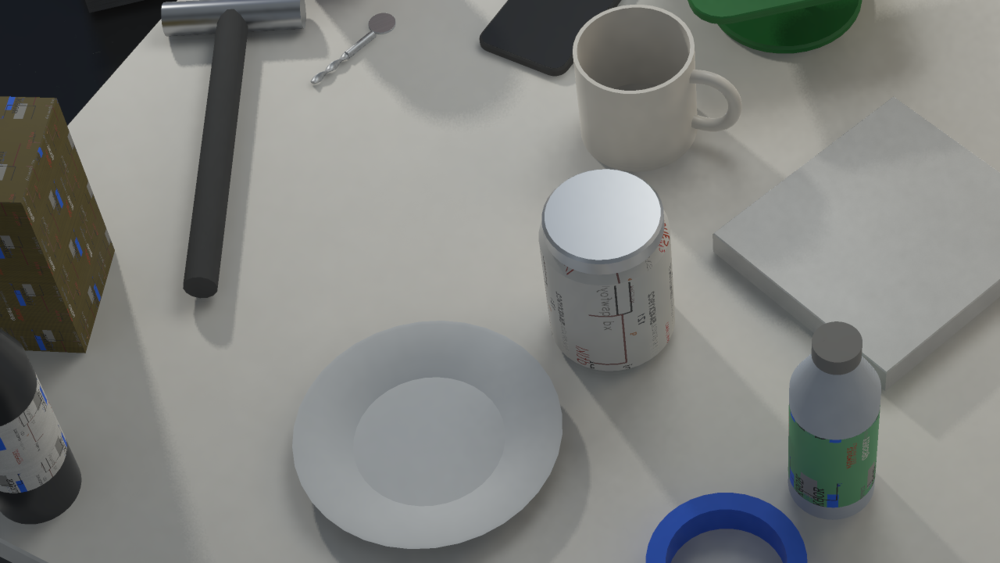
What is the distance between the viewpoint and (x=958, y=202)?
1533 mm

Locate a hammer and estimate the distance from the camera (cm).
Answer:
[220, 114], 164.7 cm

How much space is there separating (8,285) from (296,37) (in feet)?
1.132

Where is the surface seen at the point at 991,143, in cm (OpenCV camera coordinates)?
(35.6, -10.0, 159.1)

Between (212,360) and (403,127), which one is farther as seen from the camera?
(403,127)

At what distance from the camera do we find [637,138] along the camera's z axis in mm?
1577

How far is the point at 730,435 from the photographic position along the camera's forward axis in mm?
1461

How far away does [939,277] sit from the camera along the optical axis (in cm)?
149.6

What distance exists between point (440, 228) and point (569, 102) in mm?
150

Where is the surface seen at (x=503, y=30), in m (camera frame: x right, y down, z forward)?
(0.003, -0.194, 1.695)

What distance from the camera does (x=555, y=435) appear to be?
4.777 feet

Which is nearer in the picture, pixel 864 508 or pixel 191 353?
pixel 864 508

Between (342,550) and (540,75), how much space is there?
0.430 meters

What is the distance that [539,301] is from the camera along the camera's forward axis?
1.544 meters

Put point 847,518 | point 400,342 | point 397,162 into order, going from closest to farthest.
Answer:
point 847,518
point 400,342
point 397,162

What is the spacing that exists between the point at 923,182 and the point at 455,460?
1.269 ft

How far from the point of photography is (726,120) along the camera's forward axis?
1583mm

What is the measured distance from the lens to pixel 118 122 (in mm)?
1687
